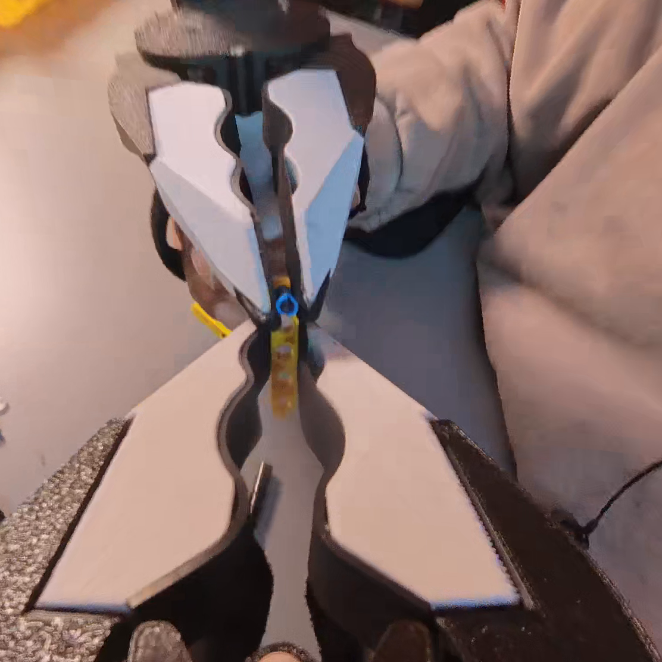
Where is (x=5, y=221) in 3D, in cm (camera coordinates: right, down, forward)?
(-19.8, -6.5, 28.4)

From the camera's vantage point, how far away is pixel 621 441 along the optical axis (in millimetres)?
222

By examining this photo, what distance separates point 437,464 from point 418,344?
0.812 ft

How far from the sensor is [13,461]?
0.20m

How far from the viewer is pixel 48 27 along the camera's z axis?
41.8 cm

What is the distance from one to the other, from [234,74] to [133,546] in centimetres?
16.6

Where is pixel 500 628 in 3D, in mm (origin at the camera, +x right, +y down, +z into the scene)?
(22, 38, 60)

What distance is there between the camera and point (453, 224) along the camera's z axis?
0.43m

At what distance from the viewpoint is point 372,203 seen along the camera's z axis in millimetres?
337

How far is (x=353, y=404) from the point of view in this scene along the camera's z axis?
0.10 meters

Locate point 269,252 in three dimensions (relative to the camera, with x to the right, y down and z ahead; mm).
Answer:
(-28, -33, 215)

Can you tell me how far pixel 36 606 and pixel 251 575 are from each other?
166mm

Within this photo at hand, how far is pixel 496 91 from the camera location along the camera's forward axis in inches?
14.68

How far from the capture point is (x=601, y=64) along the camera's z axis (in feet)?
1.07

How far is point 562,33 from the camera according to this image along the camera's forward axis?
357mm
